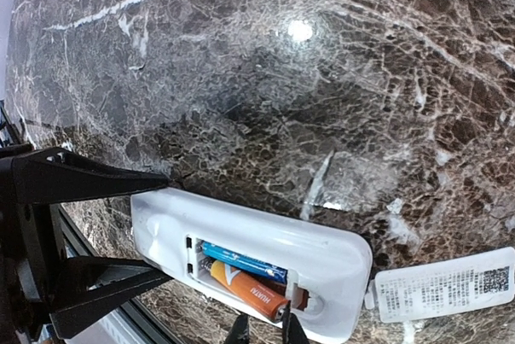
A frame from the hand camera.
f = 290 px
Looking down the gripper's axis, how far ahead of the tips is the orange battery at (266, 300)?

0.5 in

How do I reposition the tool tip sideways and up or down so it's aimed at the white printed label at (466, 283)?
a) right by 2.9 in, up by 0.6 in b) left by 2.9 in, up by 0.6 in

a

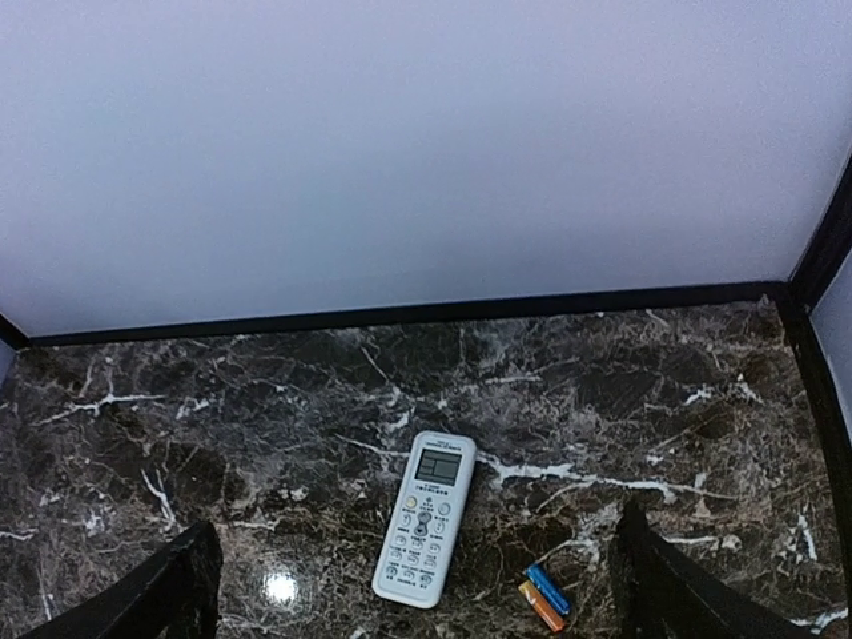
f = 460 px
Looking down the gripper's axis, how far ahead of the tips is the slim white plastic remote control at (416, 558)?
a) 2.5 in b) 5.0 in

b

How do I reposition the tool tip sideways and up or down so it's aimed at the orange-red battery?
a) right by 3.1 in, down by 7.7 in b) left by 3.1 in, up by 7.7 in c) left by 3.1 in, down by 7.7 in d) right by 3.1 in, up by 7.7 in

a

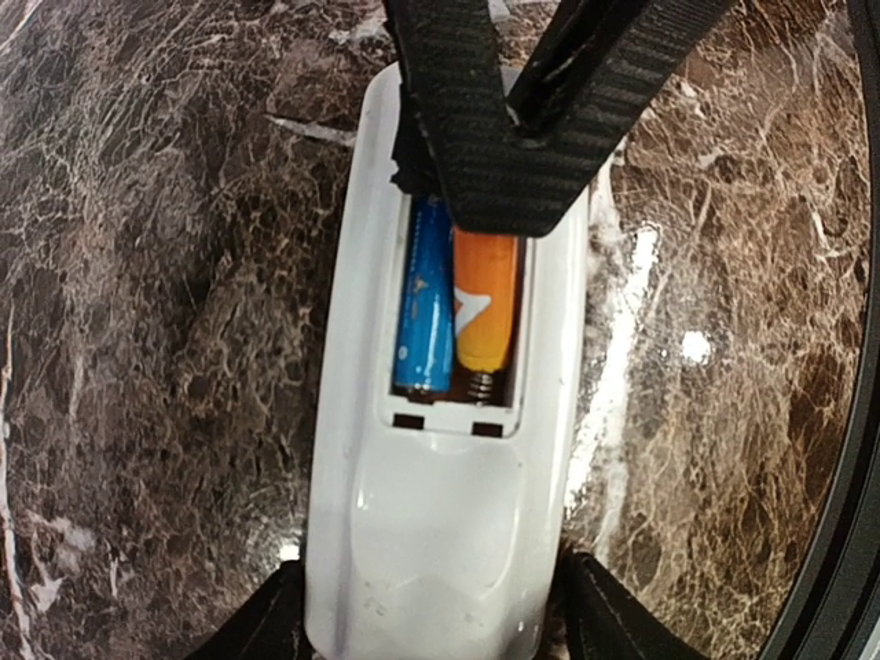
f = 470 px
Looking down the gripper's axis, how far ahead of the tips is the blue battery at (426, 333)?
a) 0.5 in b) 1.1 in

a

How do I reposition the tool tip sideways and up or down so it's aimed at the orange battery at (487, 260)?
a) right by 0.3 in, up by 2.6 in b) right by 0.3 in, down by 2.6 in

a

